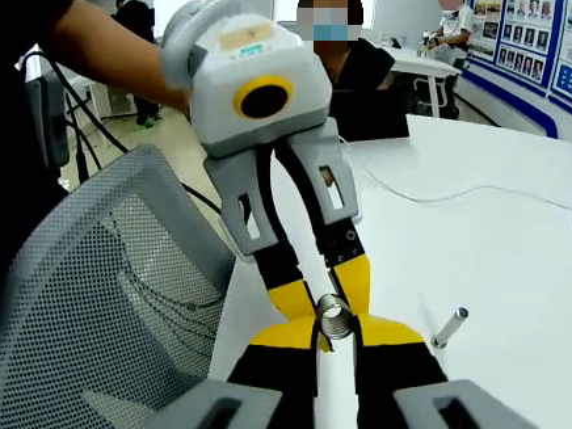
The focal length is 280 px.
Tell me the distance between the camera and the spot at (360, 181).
Approx. 44 cm.
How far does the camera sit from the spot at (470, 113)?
Approx. 314 cm.
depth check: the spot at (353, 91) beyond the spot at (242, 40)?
Yep.
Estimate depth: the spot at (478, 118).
Approx. 295 cm.
